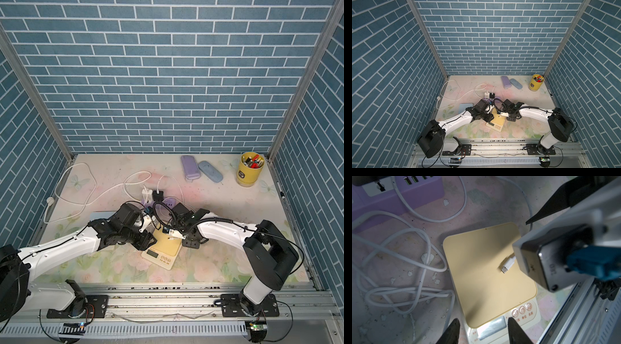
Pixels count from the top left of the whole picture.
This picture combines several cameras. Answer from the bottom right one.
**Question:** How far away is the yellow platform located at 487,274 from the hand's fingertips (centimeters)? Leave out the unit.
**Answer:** 5.6

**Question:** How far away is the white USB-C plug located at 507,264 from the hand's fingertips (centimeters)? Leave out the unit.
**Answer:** 7.8

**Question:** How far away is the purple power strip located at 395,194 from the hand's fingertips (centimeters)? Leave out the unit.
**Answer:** 17.5

